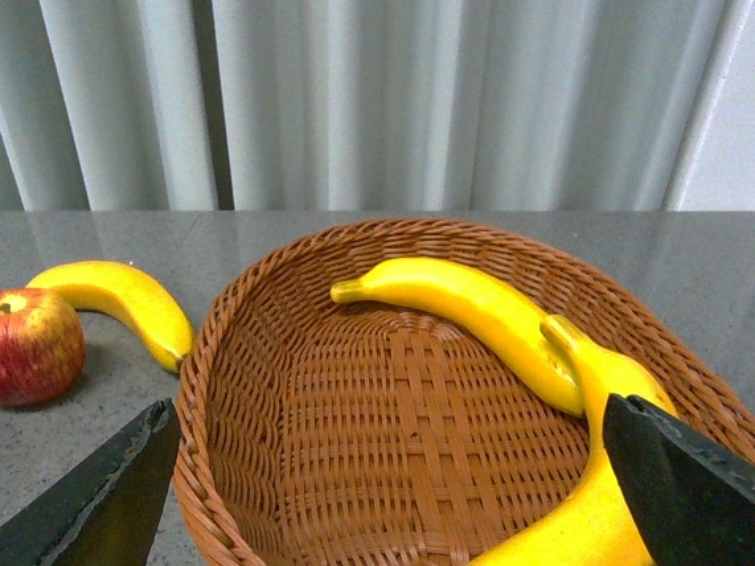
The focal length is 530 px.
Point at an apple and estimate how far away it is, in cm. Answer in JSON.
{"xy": [16, 341], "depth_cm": 30.7}
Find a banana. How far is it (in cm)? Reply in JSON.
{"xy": [113, 288], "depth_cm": 39.6}
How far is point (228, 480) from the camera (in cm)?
22.6
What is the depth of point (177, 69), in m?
0.561
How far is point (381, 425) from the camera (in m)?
0.299
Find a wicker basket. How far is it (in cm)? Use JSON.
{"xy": [362, 450], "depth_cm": 28.3}
